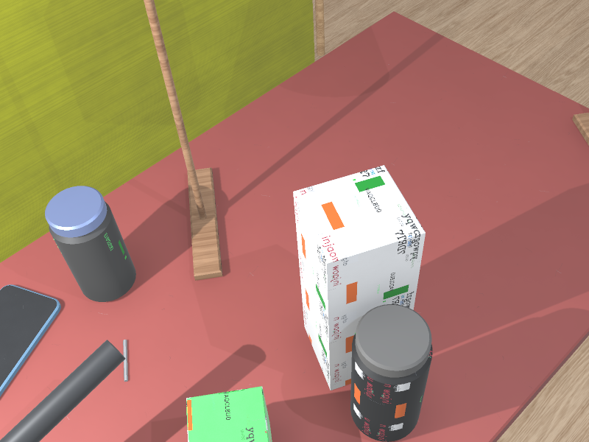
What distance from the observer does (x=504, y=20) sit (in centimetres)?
234.1

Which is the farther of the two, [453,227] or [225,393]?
[453,227]

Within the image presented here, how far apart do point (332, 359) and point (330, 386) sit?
0.05 m

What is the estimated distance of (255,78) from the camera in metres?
1.18

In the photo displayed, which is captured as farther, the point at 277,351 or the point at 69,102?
the point at 69,102

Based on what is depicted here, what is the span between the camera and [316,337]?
0.62 metres

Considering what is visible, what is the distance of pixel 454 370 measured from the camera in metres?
0.63

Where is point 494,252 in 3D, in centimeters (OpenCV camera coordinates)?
(21.8, 3.4, 72.0)

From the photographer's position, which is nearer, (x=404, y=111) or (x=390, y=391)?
(x=390, y=391)

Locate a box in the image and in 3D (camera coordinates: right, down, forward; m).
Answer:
[353,260], at (0.043, 0.029, 0.477)

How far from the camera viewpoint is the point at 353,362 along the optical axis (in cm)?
52.5

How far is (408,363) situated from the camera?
1.604 ft

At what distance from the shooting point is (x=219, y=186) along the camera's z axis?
80.6cm

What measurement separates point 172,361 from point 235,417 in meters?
0.14

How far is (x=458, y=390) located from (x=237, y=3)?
2.331 ft

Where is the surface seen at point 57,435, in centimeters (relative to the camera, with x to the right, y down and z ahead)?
(-22.0, 20.0, 61.4)

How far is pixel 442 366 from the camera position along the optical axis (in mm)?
637

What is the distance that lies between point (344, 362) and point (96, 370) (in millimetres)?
214
